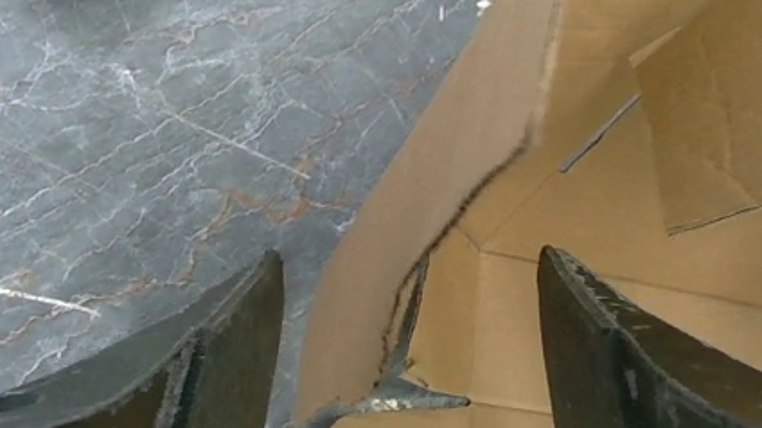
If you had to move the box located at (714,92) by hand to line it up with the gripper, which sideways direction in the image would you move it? left
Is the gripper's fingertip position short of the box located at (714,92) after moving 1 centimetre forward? yes
